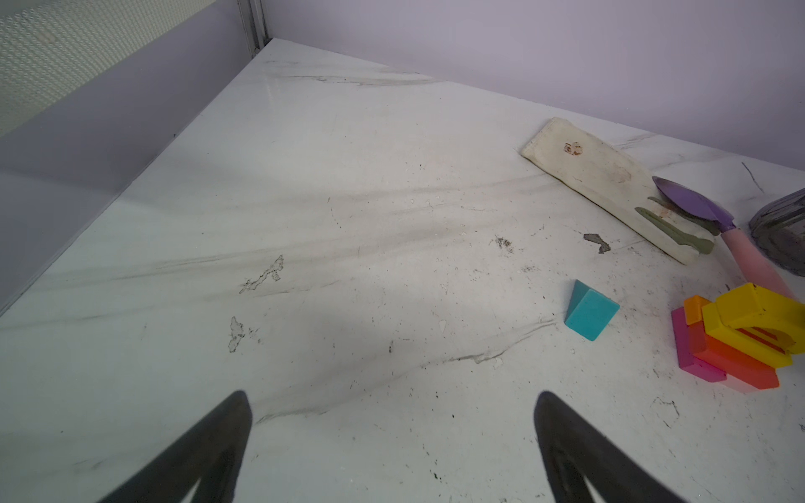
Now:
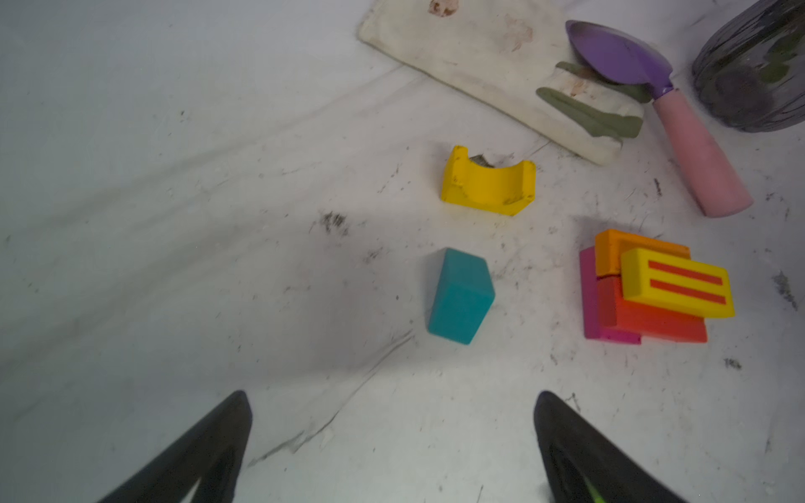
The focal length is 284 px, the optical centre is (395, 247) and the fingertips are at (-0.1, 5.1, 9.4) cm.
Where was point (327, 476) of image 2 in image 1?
[498, 386]
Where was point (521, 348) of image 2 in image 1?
[630, 357]
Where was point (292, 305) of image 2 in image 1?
[478, 280]
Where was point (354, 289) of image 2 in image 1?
[516, 284]
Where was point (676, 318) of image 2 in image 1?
[753, 363]
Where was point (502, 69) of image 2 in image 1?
[612, 191]
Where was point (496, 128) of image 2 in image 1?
[607, 222]
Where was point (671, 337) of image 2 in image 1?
[749, 380]
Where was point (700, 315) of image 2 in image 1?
[772, 366]
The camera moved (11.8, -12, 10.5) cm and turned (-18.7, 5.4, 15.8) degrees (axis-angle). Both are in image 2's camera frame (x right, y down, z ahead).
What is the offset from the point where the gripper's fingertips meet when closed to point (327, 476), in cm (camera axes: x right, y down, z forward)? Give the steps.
Match in image 1: (498, 386)
Lens distortion: small
With the camera's turn undone = (498, 386) rotated by (18.7, -5.4, -15.8) degrees = (480, 257)
Disparity in y = 257 - 476 = -219 px
Pixels from centre = 257 - 247 = 10 px
Depth = (focal length × move down - pixels from centre × move ahead) / disparity = (284 × (-12) - 10 × 10.5) / (-219) = (-3408 - 105) / (-219) = -3513 / (-219) = 16.0 cm
Right of the camera ≈ -3.9 cm
Down from the camera ≈ 12.1 cm
From the fingertips = (right, down, depth) - fingertips = (-3.9, 12.1, 16.0) - (-0.1, 5.1, 9.4) = (-3.8, 7.0, 6.6) cm
Between the fingers? no
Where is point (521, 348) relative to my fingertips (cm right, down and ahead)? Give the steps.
Match in image 1: (630, 357)
Lens distortion: small
With the camera's turn undone = (630, 357) rotated by (18.7, -5.4, -15.8) degrees = (588, 200)
Disparity in y = 200 - 348 = -148 px
Pixels from centre = 200 - 247 = -47 px
Depth = (focal length × move down - pixels from centre × move ahead) / disparity = (284 × (-12) - (-47) × 10.5) / (-148) = (-3408 - (-493.5)) / (-148) = -2914.5 / (-148) = 19.7 cm
Right of the camera ≈ 8.8 cm
Down from the camera ≈ 6.5 cm
From the fingertips = (right, down, depth) - fingertips = (8.8, 6.5, 19.7) - (-0.1, 5.1, 9.4) = (8.9, 1.4, 10.3) cm
Between the fingers? no
